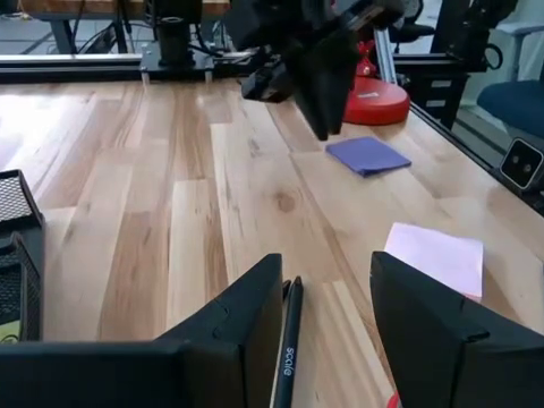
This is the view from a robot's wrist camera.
### distance camera the surface at (515, 270)
(A) 0.557 m (B) 0.295 m
B

### distance camera the surface at (253, 184)
(A) 0.400 m (B) 0.581 m
A

### distance camera the surface at (93, 168)
(A) 0.253 m (B) 0.422 m
B

### distance camera the surface at (265, 349)
(A) 0.045 m (B) 0.077 m
B

### distance camera the surface at (243, 257)
(A) 0.308 m (B) 0.450 m (C) 0.658 m
A

### distance camera the surface at (133, 134)
(A) 1.045 m (B) 0.494 m (C) 2.209 m (D) 0.234 m
B

